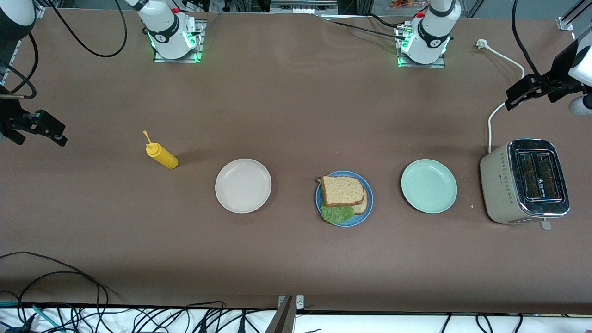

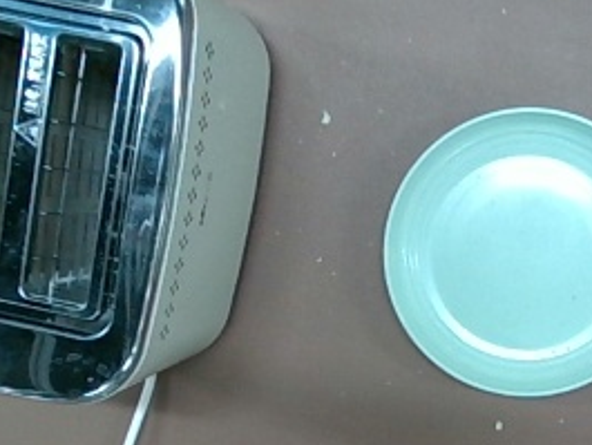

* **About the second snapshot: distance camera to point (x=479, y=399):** 61.7 cm
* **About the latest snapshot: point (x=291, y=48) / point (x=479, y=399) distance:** 28.7 cm
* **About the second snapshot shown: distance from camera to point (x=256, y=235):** 65.1 cm
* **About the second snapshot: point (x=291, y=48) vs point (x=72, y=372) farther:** point (x=291, y=48)
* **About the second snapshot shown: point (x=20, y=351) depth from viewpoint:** 48.8 cm
